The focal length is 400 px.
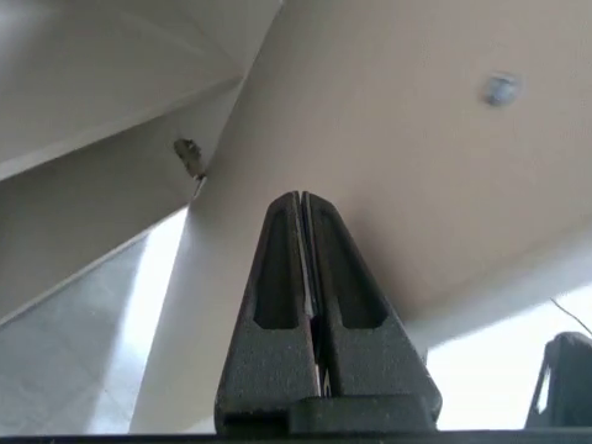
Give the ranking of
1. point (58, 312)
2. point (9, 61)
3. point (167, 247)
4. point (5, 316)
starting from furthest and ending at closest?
point (167, 247) → point (58, 312) → point (5, 316) → point (9, 61)

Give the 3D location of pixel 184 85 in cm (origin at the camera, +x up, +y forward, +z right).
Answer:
(15.3, 44.4, -12.5)

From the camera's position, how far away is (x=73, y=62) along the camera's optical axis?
383 millimetres

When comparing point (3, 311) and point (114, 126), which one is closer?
point (114, 126)

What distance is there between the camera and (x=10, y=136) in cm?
31.3

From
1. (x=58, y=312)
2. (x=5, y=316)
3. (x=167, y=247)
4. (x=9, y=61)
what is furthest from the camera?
(x=167, y=247)

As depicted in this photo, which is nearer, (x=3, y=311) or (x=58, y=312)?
(x=3, y=311)

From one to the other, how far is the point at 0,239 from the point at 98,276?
18.3 centimetres

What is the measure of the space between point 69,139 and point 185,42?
0.209m

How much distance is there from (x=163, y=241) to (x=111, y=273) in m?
0.117

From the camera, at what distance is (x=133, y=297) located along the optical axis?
0.694 m

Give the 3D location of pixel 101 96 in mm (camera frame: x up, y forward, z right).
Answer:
(122, 380, -190)

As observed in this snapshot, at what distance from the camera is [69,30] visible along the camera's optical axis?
40.0 cm

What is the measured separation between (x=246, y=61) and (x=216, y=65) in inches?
1.48

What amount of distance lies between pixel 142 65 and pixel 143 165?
0.884ft

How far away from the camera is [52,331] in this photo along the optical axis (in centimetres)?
60.9

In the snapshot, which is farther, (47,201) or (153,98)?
(47,201)

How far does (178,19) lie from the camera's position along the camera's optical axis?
0.486 metres

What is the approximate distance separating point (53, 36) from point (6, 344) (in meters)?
0.459

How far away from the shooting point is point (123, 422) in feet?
1.987

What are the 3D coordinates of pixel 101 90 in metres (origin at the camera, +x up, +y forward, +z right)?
(0.129, 0.384, -0.191)

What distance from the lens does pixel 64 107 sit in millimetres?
354

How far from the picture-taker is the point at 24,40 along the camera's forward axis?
1.203 feet
